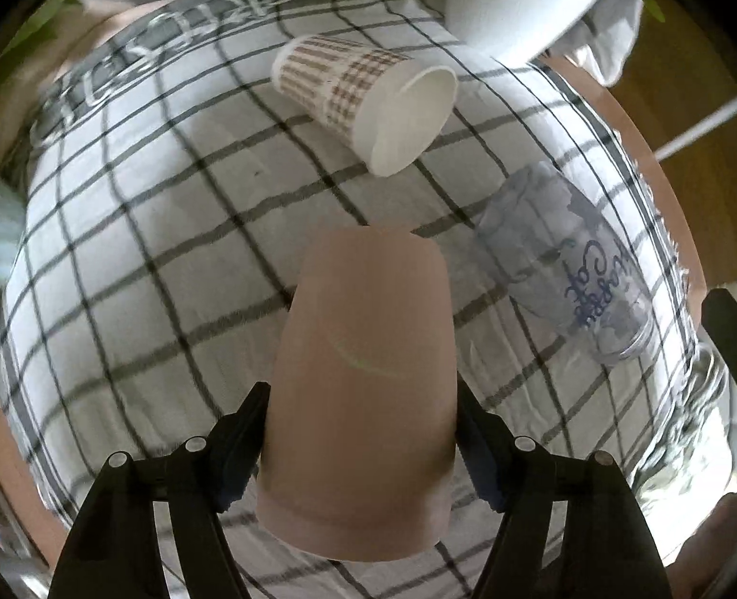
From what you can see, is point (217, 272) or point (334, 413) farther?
point (217, 272)

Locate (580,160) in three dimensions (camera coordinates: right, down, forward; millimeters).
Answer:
(194, -129, 195)

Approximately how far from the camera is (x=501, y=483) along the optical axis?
61mm

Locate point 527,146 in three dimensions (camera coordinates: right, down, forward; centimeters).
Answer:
(12.6, -12.1, 18.4)

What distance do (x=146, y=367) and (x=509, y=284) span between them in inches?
7.69

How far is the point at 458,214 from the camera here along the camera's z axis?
164 millimetres

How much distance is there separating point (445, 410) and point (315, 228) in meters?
0.110

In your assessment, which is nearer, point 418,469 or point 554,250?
point 418,469

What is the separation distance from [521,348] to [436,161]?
0.414ft

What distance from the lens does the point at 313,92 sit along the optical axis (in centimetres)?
12.1

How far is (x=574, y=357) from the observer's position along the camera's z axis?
0.534 feet

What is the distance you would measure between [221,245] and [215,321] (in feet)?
0.133

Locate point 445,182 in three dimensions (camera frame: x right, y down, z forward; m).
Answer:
(0.048, -0.072, 0.166)

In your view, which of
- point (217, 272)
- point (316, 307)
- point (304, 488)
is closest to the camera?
point (304, 488)

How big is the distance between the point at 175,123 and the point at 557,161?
297 millimetres

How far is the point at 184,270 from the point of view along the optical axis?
137mm

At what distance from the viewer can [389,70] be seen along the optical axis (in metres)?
0.100

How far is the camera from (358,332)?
0.268 feet

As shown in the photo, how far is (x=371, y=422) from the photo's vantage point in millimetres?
73

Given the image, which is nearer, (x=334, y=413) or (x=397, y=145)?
(x=334, y=413)

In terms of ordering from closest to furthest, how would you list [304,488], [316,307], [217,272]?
[304,488], [316,307], [217,272]

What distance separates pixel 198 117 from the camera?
15.1 cm

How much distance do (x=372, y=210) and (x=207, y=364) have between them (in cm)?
12.0
